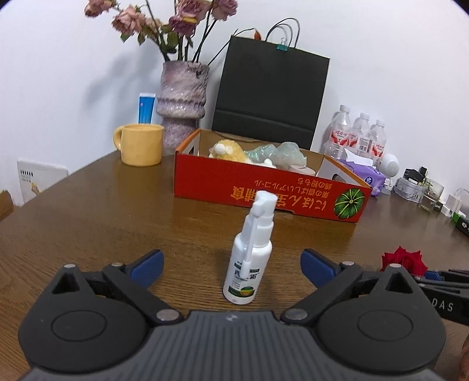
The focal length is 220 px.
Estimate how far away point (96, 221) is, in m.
0.23
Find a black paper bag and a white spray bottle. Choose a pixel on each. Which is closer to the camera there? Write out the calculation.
Black paper bag: pixel (271, 91), depth ≈ 47.6 cm
White spray bottle: pixel (251, 250), depth ≈ 14.4 cm
Compare the depths: 14.4 < 47.6
Closer: white spray bottle
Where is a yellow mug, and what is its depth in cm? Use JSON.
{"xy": [139, 143], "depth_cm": 40.1}
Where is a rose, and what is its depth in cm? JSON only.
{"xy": [411, 261], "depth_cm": 15.9}
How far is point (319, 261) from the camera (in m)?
0.11
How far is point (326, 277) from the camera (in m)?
0.10
